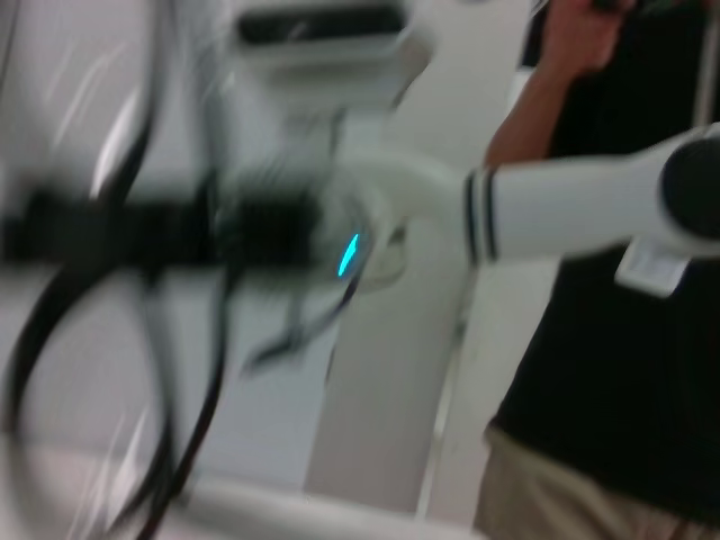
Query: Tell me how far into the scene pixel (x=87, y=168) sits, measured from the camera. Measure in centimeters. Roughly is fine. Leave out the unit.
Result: 69
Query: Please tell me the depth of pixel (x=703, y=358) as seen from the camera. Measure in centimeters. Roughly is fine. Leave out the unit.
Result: 68
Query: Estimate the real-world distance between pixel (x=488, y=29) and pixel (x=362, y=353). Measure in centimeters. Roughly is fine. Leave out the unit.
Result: 76
